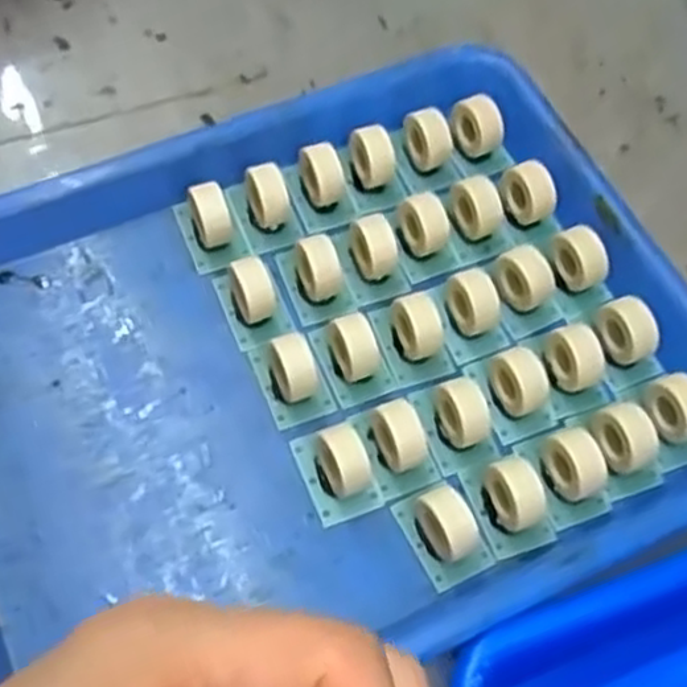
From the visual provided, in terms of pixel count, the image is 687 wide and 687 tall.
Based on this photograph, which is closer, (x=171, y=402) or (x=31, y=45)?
(x=171, y=402)

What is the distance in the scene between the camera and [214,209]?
396mm

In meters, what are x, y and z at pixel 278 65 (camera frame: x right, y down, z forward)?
(-0.034, -0.145, 0.469)

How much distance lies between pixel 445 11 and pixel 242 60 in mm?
115

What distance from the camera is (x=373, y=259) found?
1.280ft

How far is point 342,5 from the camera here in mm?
485

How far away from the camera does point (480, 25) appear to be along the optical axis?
48.5cm

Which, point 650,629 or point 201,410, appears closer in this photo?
point 650,629

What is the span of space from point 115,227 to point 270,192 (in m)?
0.073

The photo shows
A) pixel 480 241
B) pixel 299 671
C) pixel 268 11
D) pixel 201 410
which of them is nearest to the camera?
pixel 299 671

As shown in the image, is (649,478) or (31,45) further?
(31,45)

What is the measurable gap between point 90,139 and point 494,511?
0.261 metres

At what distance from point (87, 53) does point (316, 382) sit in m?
0.227

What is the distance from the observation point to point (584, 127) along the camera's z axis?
47.3 centimetres

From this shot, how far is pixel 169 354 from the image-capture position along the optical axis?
0.384 m

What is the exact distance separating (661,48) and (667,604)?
307 mm

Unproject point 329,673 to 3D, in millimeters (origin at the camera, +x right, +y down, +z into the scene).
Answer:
(-2, 52, 139)

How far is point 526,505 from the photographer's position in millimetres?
344

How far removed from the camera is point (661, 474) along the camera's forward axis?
1.240 feet

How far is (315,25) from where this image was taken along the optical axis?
47.8 centimetres

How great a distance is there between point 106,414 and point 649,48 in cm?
34.5

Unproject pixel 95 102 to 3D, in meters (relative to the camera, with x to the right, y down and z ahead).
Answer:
(-0.124, -0.121, 0.445)

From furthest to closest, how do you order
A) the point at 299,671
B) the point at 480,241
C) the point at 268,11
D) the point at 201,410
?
the point at 268,11
the point at 480,241
the point at 201,410
the point at 299,671
